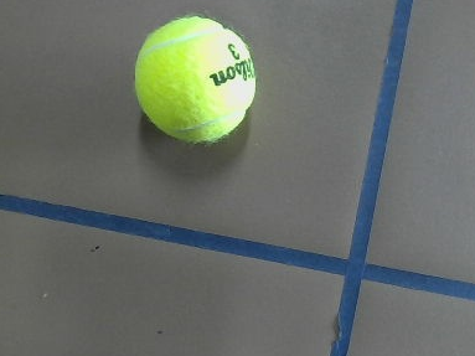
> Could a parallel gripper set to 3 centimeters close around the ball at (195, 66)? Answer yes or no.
no
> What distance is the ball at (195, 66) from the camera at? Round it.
0.30 meters
